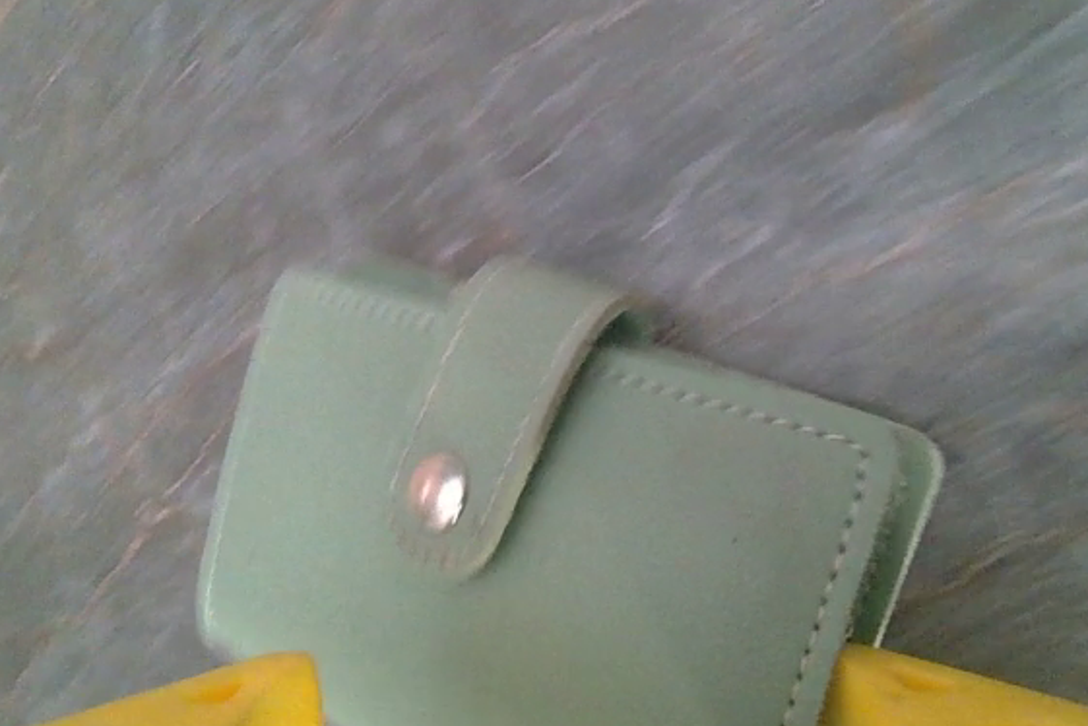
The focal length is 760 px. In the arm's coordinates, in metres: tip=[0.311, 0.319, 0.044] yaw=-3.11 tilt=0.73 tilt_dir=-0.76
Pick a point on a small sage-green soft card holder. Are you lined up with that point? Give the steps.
Small sage-green soft card holder: at (575, 558)
Going straight down, the gripper lands at: (585, 668)
Offset right in the picture ~ -0.002 m
Offset up in the picture ~ 0.014 m
Picture right, in the arm's axes = (cos(yaw), sin(yaw)) = (cos(-3.11), sin(-3.11)) = (-1.000, -0.032)
Picture up, in the arm's axes = (-sin(yaw), cos(yaw)) = (0.032, -1.000)
Move = offset right * picture right + offset up * picture up = -0.002 * (-1.000, -0.032) + 0.014 * (0.032, -1.000) = (0.002, -0.014) m
New position = tip + move = (0.311, 0.319) + (0.002, -0.014) = (0.313, 0.305) m
Distance to move = sqrt(0.002**2 + (-0.014)**2) = 0.014 m
Lined up (within 0.02 m)? 0.014 < 0.02, so yes
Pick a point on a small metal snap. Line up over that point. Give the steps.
Small metal snap: at (437, 484)
Going straight down, the gripper lands at: (585, 668)
Offset right in the picture ~ -0.019 m
Offset up in the picture ~ 0.024 m
Picture right, in the arm's axes = (cos(yaw), sin(yaw)) = (cos(-3.11), sin(-3.11)) = (-1.000, -0.032)
Picture up, in the arm's axes = (-sin(yaw), cos(yaw)) = (0.032, -1.000)
Move = offset right * picture right + offset up * picture up = -0.019 * (-1.000, -0.032) + 0.024 * (0.032, -1.000) = (0.020, -0.023) m
New position = tip + move = (0.311, 0.319) + (0.020, -0.023) = (0.331, 0.296) m
Distance to move = sqrt(0.020**2 + (-0.023)**2) = 0.030 m
Lined up before moving (within 0.02 m)? 0.030 >= 0.02, so no
